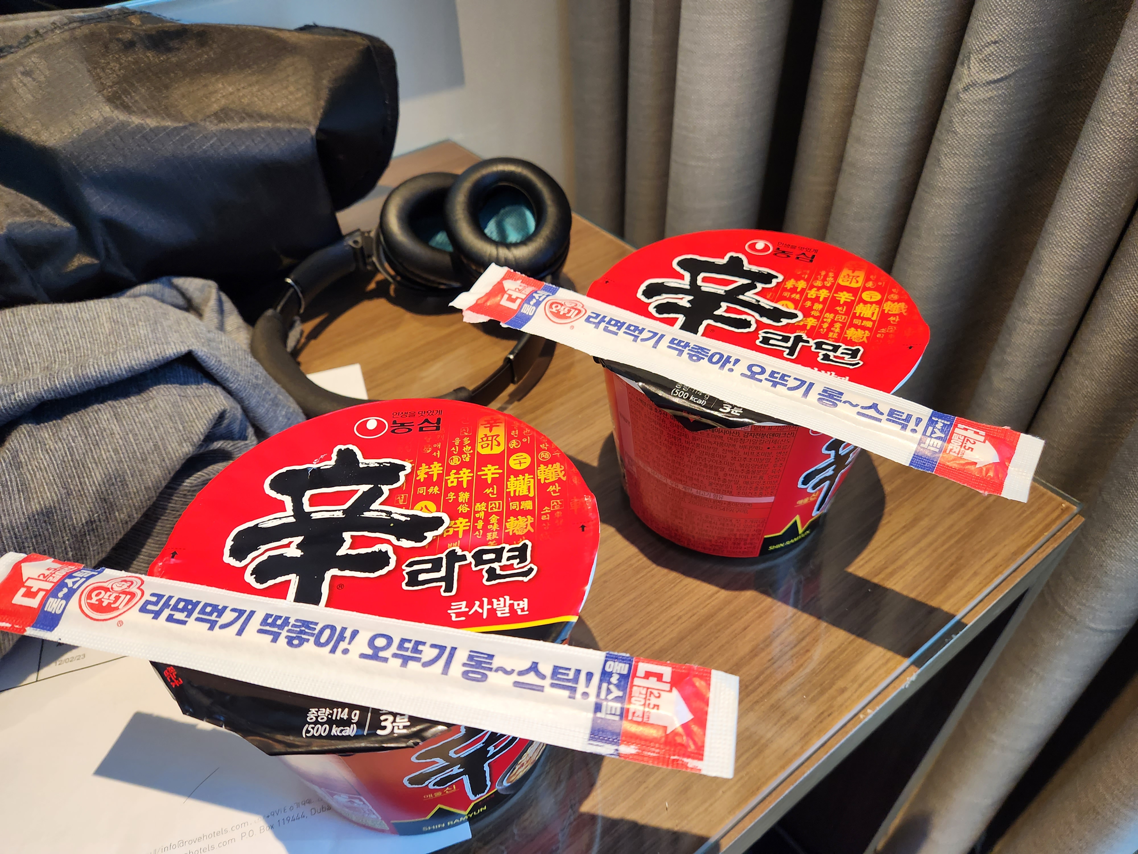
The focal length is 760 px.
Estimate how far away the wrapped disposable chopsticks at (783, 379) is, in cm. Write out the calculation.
Edges: (464, 292), (1032, 473)
Real size ≈ 23.3 cm
Apparent size = sqrt((1032 - 464)^2 + (473 - 292)^2) = 596 px
Depth = focal length * real size / apparent size = 760 * 23.3 / 596 = 29.7 cm
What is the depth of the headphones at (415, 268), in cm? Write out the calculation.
Edges: (298, 405), (565, 195)
Real size ≈ 22.4 cm
Apparent size = sqrt((565 - 298)^2 + (405 - 195)^2) = 340 px
Depth = focal length * real size / apparent size = 760 * 22.4 / 340 = 50.1 cm
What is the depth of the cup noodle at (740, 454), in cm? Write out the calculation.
Edges: (604, 365), (918, 365)
Real size ≈ 15.0 cm
Apparent size = 918 - 604 = 314 px
Depth = focal length * real size / apparent size = 760 * 15.0 / 314 = 36.3 cm
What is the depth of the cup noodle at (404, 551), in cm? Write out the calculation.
Edges: (150, 568), (595, 568)
Real size ≈ 16.4 cm
Apparent size = 595 - 150 = 445 px
Depth = focal length * real size / apparent size = 760 * 16.4 / 445 = 28.0 cm
